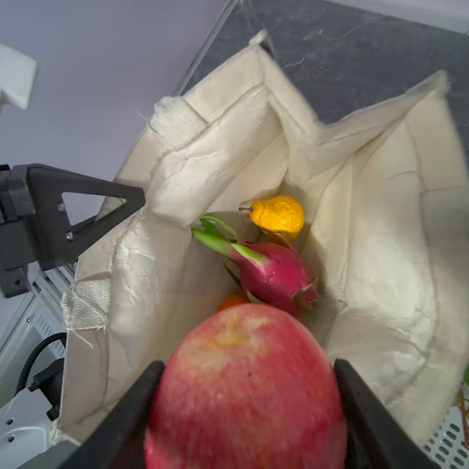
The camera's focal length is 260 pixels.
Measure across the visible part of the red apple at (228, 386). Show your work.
Actual size: about 5.0 cm
Endpoints: (159, 386), (337, 386)
Apparent size = 337 - 159 = 178 px
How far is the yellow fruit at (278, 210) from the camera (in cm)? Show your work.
Actual size: about 6.2 cm
Endpoints: (262, 229), (290, 197)
Apparent size = sqrt((290 - 262)^2 + (229 - 197)^2) = 43 px
Depth = focal length * actual size / apparent size = 260 * 6.2 / 43 = 37.5 cm
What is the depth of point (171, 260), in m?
0.286
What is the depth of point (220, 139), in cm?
22.6
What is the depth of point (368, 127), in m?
0.184
